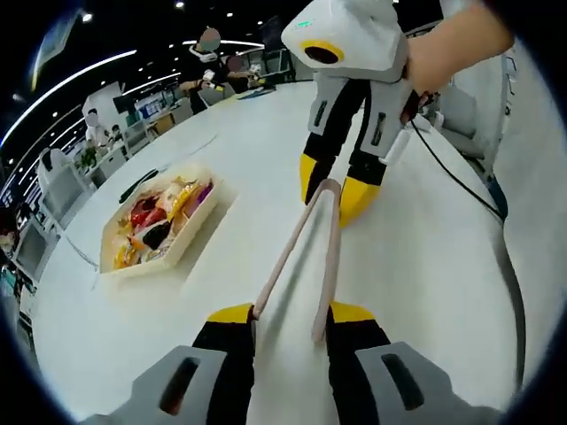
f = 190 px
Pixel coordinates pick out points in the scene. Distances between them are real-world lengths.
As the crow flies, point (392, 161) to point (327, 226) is 8.5 cm.
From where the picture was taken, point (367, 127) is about 11.9 cm away.
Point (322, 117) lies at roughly 14.7 cm from the camera.
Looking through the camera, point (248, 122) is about 48.8 cm away.
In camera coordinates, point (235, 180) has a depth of 26.0 cm.
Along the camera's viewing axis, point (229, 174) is 27.5 cm out.
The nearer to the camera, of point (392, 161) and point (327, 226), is point (392, 161).
